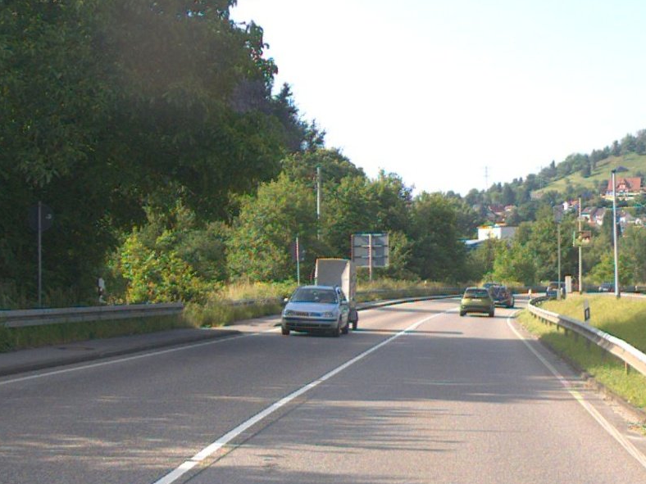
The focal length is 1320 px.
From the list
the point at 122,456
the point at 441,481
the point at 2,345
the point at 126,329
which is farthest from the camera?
the point at 126,329

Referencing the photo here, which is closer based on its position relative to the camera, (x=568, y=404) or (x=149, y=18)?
(x=568, y=404)

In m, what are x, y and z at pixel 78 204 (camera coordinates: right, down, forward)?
(-6.02, -0.88, 33.07)

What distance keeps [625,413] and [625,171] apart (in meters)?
31.9

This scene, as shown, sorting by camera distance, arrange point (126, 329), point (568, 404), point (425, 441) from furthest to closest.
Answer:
point (126, 329) → point (568, 404) → point (425, 441)

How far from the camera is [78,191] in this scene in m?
32.7

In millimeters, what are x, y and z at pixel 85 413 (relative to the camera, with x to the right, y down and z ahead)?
(-2759, 1919, 15538)

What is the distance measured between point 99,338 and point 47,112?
18.2 feet

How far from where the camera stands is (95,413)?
15.6 metres

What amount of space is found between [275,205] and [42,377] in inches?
2130

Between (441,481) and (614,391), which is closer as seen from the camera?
(441,481)

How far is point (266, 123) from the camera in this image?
37.1 m

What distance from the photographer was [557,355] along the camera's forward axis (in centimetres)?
3038

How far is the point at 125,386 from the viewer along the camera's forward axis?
19652 mm

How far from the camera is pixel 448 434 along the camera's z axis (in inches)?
558

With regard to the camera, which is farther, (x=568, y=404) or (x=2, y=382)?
(x=2, y=382)

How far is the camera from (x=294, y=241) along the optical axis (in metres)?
63.9

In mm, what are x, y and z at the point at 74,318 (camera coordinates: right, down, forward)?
(-5401, 1590, 29046)

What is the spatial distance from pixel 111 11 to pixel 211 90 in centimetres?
430

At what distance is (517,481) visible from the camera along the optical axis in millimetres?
10712

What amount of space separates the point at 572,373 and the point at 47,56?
39.9ft

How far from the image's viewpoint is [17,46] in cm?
2944

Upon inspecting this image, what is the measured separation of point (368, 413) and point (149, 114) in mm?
16297
